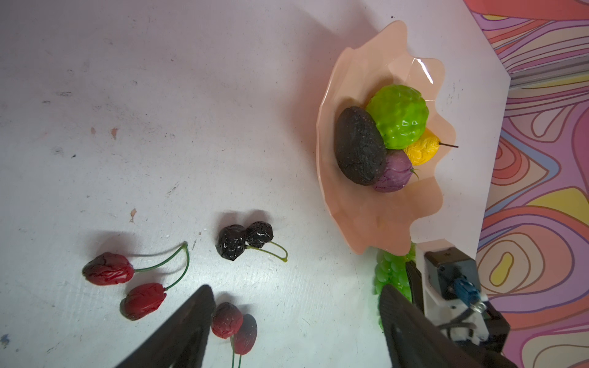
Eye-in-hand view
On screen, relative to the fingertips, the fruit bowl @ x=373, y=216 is higher.
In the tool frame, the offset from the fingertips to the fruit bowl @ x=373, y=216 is 111 mm right, 83 mm down and 174 mm forward.
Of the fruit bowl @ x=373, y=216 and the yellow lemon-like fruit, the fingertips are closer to the fruit bowl.
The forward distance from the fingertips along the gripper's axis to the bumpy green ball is 182 mm.
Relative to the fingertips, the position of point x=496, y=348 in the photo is lower.
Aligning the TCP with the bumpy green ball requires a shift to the right.
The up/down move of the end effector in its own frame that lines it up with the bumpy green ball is 51 mm up.
